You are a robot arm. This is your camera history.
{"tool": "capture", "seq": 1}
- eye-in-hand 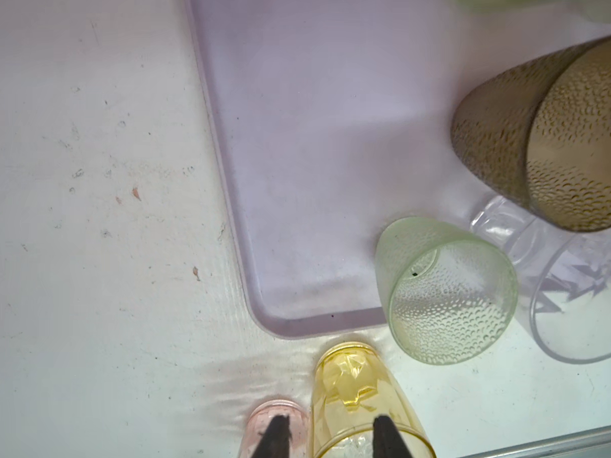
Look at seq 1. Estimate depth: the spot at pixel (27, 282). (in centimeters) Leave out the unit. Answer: 24.6
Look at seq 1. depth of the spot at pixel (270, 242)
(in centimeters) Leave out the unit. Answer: 24.3
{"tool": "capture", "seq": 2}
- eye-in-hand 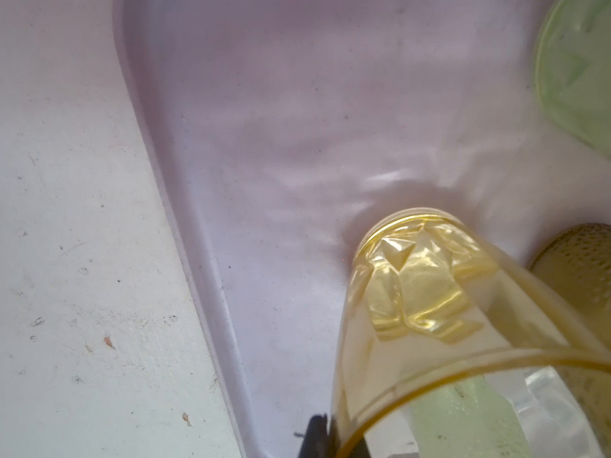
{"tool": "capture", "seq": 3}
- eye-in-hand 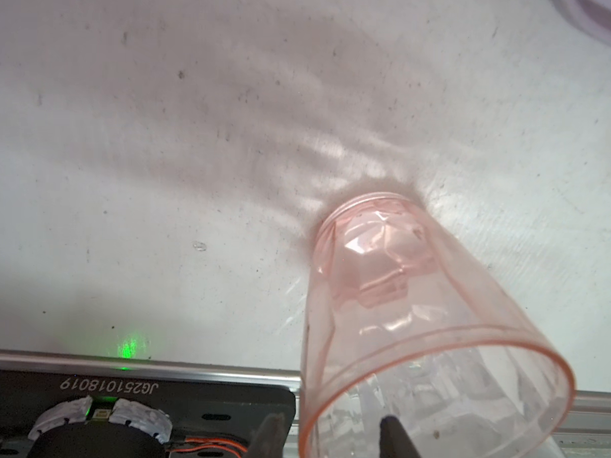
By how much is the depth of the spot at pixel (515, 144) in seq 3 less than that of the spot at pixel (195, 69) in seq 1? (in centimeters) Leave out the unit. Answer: 8.4
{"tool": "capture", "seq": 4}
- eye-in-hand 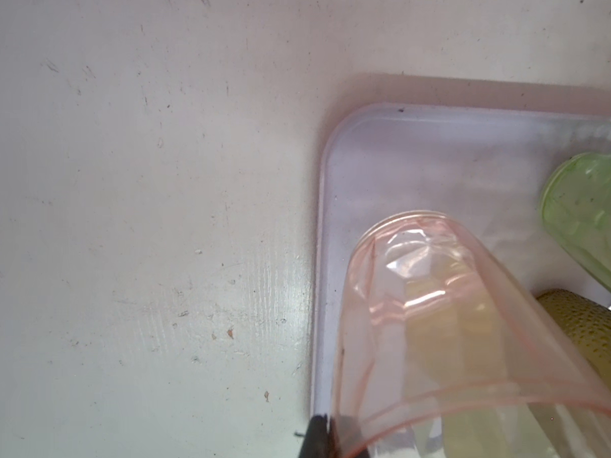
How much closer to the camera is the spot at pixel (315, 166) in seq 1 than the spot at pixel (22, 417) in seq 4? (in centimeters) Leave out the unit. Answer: 4.4
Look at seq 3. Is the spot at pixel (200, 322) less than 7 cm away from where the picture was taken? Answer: nope
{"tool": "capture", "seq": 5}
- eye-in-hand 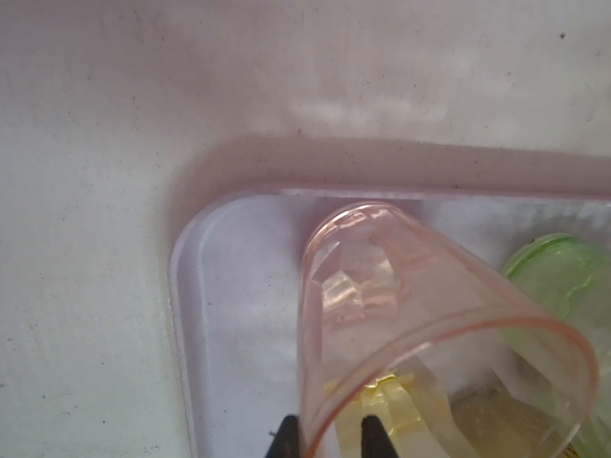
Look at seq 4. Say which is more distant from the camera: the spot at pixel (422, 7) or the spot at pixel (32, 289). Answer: spot at pixel (32, 289)
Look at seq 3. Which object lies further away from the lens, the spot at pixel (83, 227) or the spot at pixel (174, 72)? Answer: spot at pixel (83, 227)
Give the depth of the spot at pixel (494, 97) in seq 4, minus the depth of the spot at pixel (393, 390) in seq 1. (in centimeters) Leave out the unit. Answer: -3.0
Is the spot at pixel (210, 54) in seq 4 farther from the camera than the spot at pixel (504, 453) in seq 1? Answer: nope
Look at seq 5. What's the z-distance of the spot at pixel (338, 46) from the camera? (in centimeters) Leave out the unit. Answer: 11.0
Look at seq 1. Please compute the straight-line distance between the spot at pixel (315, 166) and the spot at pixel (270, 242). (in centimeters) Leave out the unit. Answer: 5.9
